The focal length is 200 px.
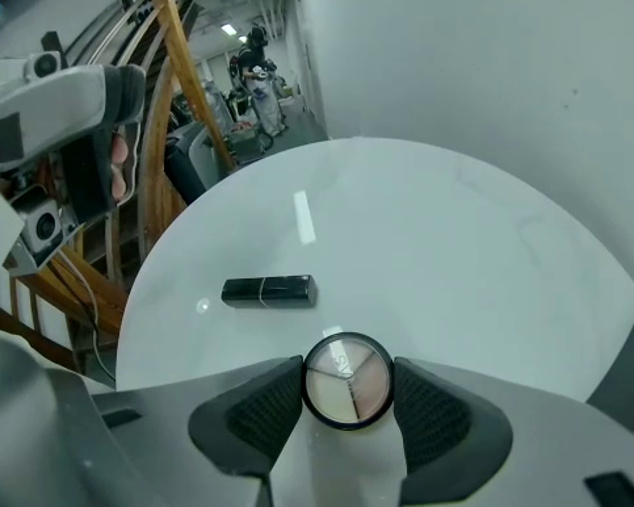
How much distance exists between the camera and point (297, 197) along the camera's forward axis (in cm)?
24.4

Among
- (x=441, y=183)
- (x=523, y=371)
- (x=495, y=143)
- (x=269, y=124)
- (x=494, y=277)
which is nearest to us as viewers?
(x=523, y=371)

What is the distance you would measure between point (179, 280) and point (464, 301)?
0.278m

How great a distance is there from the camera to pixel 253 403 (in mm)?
70

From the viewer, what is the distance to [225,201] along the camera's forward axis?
0.283m

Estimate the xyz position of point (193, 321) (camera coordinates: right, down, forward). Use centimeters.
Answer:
(-11.6, 6.1, 16.9)

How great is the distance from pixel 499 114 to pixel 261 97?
3098mm

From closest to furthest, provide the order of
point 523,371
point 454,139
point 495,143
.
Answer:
point 523,371 → point 495,143 → point 454,139

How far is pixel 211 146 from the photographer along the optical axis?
5.751 ft

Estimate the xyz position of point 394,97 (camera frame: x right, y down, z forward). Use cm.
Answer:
(25.6, -56.7, 58.1)

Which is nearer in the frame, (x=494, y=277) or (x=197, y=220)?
(x=494, y=277)

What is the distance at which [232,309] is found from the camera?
0.166m

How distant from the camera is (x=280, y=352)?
133mm

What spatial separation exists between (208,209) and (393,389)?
0.313 metres

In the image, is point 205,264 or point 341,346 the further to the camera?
point 205,264

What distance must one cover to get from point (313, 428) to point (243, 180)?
32.8cm

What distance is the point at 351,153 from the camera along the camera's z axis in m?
0.294

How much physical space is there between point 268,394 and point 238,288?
9.0 centimetres

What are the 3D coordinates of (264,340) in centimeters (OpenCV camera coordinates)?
(-4.1, 6.5, 14.2)

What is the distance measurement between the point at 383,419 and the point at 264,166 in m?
0.363

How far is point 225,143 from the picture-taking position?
210.1cm

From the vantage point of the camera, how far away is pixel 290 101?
11.562 feet

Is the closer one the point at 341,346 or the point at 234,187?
the point at 341,346
